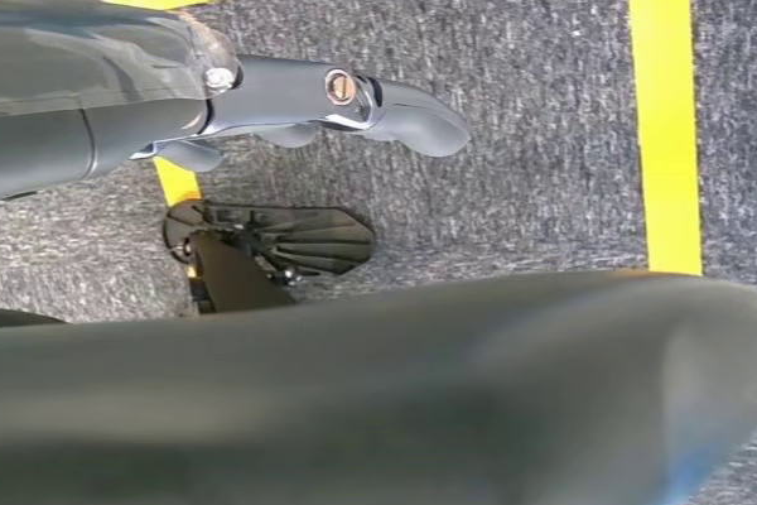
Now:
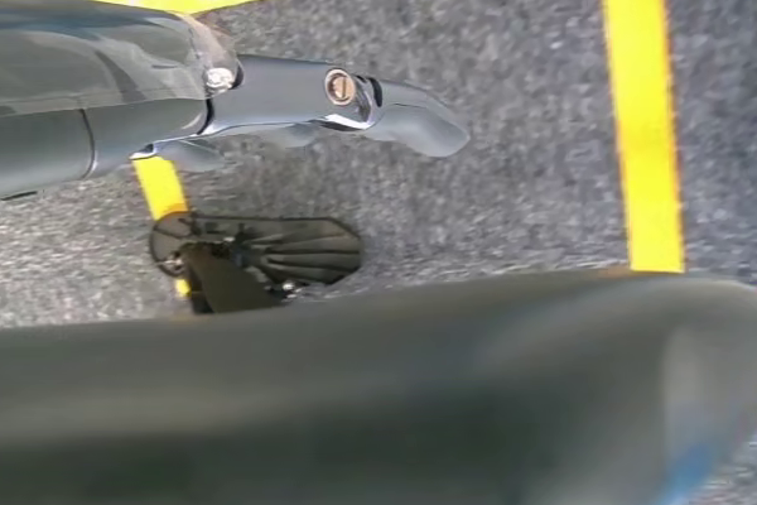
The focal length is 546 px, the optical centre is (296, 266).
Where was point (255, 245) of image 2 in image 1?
[266, 233]
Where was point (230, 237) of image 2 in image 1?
[240, 225]
